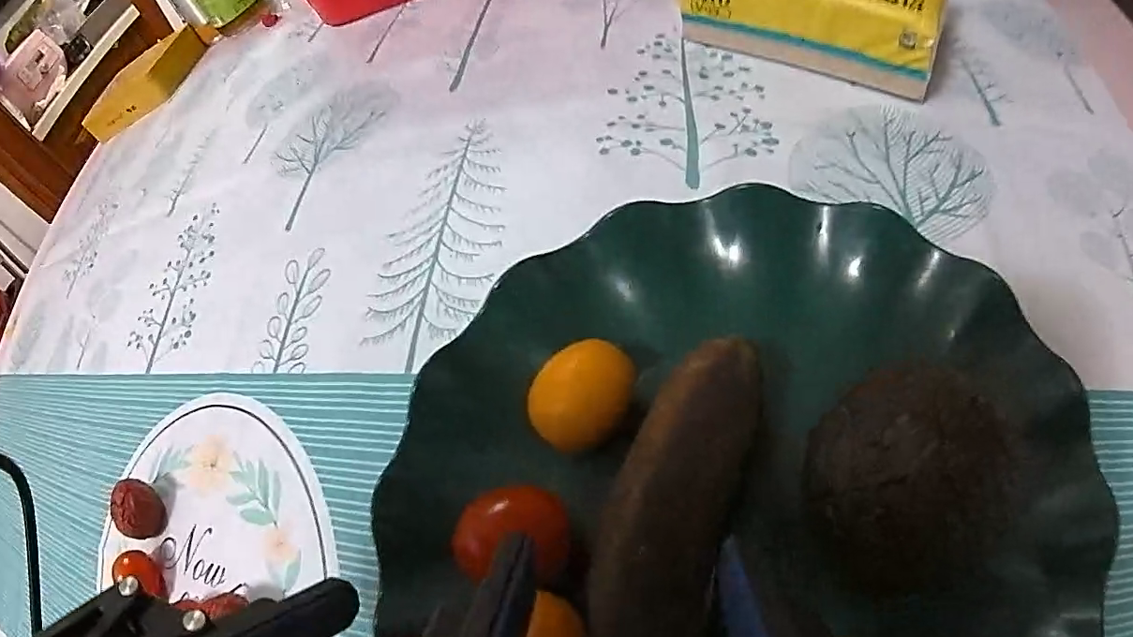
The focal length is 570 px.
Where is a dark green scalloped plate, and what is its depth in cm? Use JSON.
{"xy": [868, 276], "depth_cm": 18.5}
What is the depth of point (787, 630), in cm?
8.6
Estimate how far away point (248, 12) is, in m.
0.421
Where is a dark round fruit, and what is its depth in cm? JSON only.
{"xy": [916, 484], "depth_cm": 11.7}
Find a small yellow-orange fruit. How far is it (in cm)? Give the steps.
Position in the image: (579, 392)
Edges: (547, 443), (617, 346)
Apparent size = √((617 - 547)² + (443 - 346)²) = 120 px
Real size ≈ 3.8 cm
Distance = focal length × real size / apparent size = 570 × 3.8 / 120 = 18.1 cm
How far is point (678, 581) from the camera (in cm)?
14.1
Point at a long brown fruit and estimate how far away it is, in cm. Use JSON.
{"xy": [680, 502], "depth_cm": 14.6}
